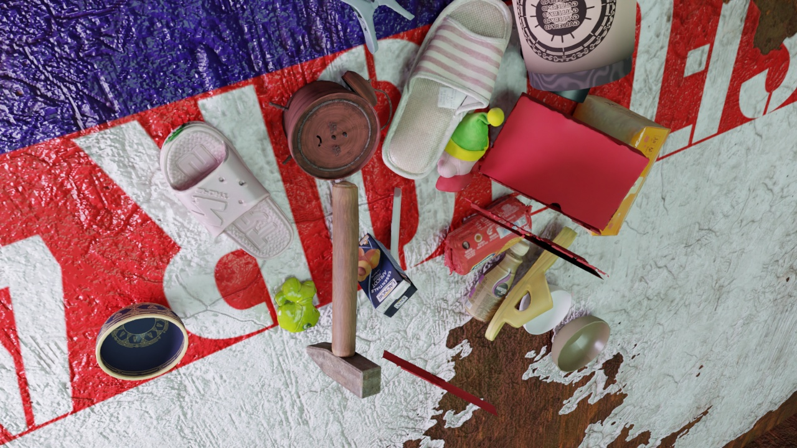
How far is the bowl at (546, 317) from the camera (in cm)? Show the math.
Edge pixels: (519, 306), (571, 306)
Actual size ≈ 10.7 cm
Size in the image = 571 − 519 = 52 px
Focal length ≈ 570 px
Depth = focal length × actual size ÷ size in the image = 570 × 10.7 ÷ 52 = 117.3 cm
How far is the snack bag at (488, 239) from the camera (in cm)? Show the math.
Edge pixels: (445, 259), (531, 206)
Actual size ≈ 17.2 cm
Size in the image = √((531 − 445)² + (259 − 206)²) = 101 px
Depth = focal length × actual size ÷ size in the image = 570 × 17.2 ÷ 101 = 97.1 cm
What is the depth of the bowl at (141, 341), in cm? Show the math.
Edge pixels: (96, 341), (188, 341)
Actual size ≈ 12.5 cm
Size in the image = 188 − 96 = 92 px
Depth = focal length × actual size ÷ size in the image = 570 × 12.5 ÷ 92 = 77.4 cm
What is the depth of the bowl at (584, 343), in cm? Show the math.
Edge pixels: (555, 364), (606, 322)
Actual size ≈ 15.2 cm
Size in the image = √((606 − 555)² + (364 − 322)²) = 66 px
Depth = focal length × actual size ÷ size in the image = 570 × 15.2 ÷ 66 = 131.3 cm
